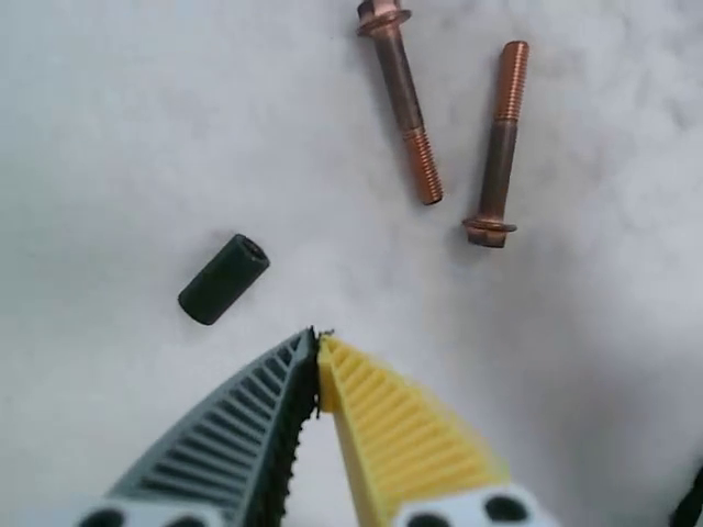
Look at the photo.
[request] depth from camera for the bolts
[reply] 18.8cm
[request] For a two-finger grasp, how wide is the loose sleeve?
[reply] 1.8cm
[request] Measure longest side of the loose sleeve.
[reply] 3.9cm
